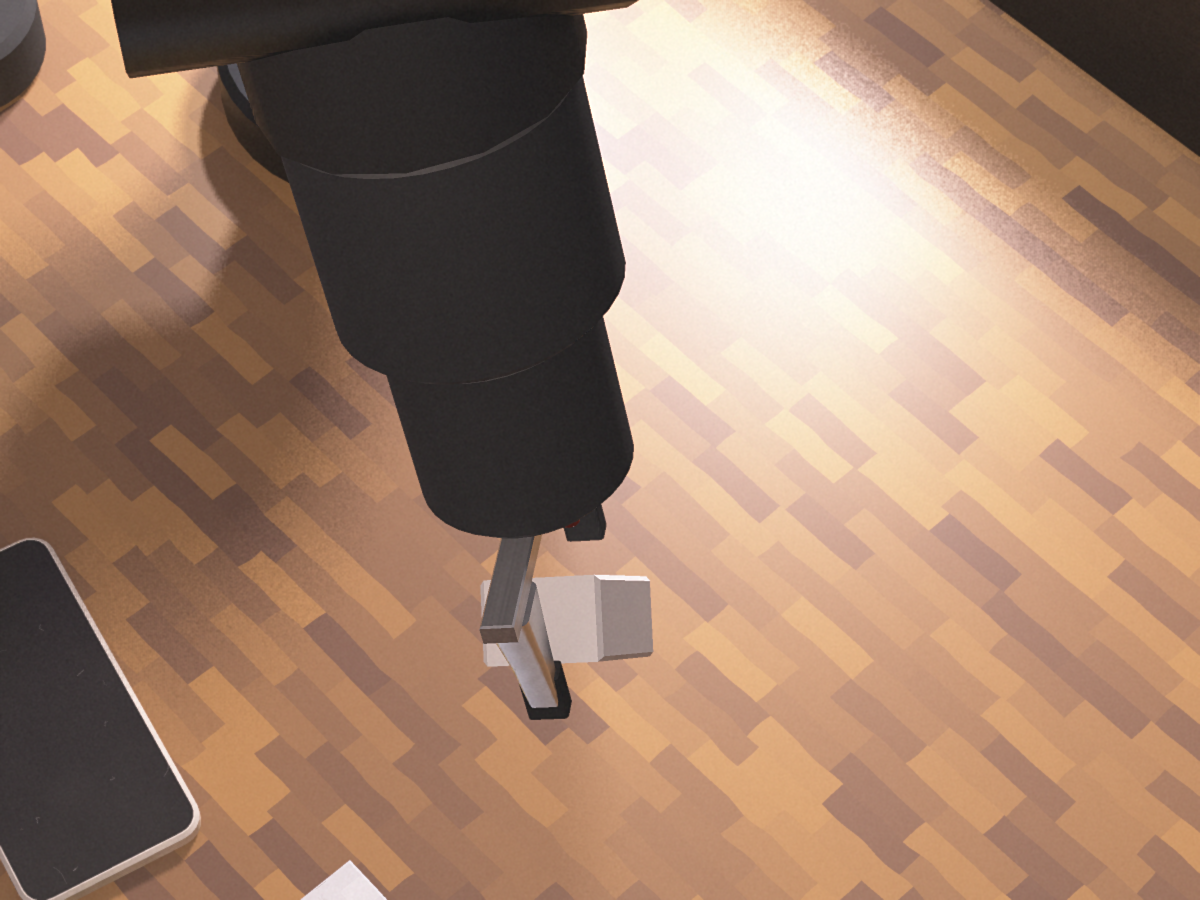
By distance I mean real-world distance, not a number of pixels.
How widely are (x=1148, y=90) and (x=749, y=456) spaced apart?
25.4 cm

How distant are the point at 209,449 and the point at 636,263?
197 mm

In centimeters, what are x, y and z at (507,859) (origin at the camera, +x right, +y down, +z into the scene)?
(-3.4, 15.0, 101.2)

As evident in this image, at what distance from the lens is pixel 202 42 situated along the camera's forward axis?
0.582 m

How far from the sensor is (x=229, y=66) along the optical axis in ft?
3.851

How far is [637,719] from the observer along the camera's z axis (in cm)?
104.4

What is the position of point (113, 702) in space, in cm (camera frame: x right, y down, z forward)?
(-18.3, 9.5, 103.6)

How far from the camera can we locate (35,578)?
106.5cm

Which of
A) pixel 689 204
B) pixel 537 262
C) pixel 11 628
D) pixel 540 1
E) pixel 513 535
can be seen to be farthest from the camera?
pixel 689 204

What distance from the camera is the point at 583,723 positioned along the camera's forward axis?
1043 mm

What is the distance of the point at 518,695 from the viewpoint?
3.443 ft

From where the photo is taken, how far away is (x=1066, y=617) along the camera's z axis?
3.514 ft

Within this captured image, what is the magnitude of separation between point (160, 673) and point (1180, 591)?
397 mm

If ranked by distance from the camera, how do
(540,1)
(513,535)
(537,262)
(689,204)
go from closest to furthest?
(540,1), (537,262), (513,535), (689,204)

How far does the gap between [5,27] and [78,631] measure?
0.289m

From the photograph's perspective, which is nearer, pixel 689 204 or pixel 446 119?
pixel 446 119

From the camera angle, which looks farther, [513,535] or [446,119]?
[513,535]

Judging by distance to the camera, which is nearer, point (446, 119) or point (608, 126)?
point (446, 119)

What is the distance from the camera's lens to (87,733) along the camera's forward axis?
1.029 meters

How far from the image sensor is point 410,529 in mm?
1089

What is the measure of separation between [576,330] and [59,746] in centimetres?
44.0

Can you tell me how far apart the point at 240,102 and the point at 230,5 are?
60.3cm

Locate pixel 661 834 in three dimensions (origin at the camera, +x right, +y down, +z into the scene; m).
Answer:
(0.023, 0.142, 1.018)
